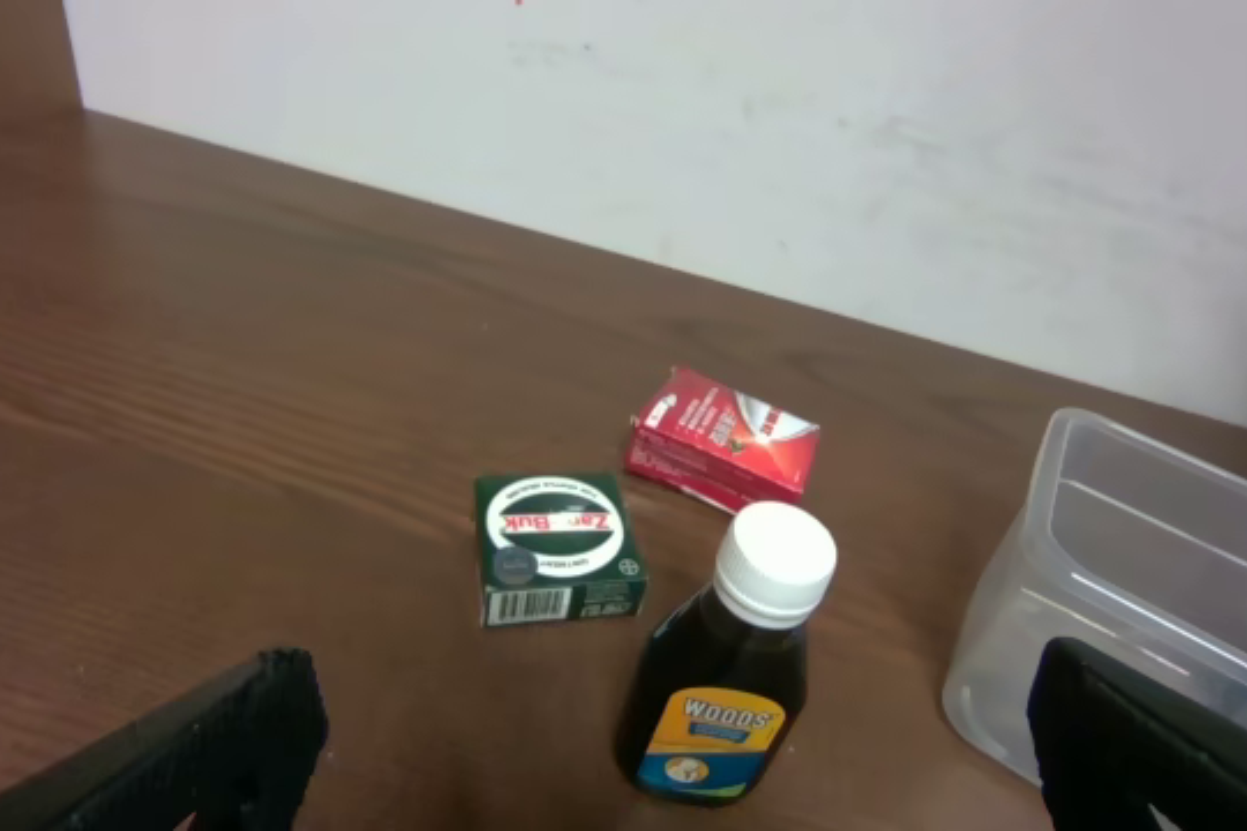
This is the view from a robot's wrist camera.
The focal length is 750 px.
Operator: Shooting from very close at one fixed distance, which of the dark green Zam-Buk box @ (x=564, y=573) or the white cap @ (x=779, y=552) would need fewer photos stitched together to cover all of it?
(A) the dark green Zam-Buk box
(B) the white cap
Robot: B
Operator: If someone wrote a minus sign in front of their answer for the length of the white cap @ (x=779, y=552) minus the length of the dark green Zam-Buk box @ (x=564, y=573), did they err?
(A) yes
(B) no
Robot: B
